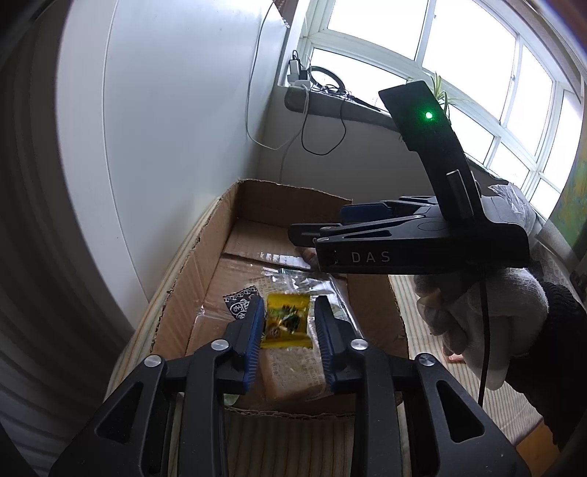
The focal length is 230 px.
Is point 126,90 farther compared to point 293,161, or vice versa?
point 293,161

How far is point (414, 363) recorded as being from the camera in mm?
65

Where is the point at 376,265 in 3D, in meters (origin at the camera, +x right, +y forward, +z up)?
(0.045, 0.109, -0.011)

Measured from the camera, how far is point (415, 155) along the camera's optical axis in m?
0.626

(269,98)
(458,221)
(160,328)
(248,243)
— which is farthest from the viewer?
(269,98)

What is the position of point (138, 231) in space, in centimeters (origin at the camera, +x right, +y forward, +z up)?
(-13.1, 16.4, 1.1)

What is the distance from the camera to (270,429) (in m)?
0.128

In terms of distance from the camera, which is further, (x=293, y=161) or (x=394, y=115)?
(x=293, y=161)

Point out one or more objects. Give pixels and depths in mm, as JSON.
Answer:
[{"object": "box", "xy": [219, 227], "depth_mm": 241}, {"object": "yellow packet", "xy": [284, 325], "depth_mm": 116}]

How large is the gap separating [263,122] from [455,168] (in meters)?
0.622

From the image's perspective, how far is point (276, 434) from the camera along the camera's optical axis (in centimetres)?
12.6

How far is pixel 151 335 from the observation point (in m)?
0.164

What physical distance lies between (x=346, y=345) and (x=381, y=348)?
0.369 feet

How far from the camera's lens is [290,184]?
29.12 inches

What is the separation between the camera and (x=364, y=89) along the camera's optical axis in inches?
44.14

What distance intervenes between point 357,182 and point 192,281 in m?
0.667

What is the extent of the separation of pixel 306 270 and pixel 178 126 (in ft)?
0.701

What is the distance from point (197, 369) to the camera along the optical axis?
63mm
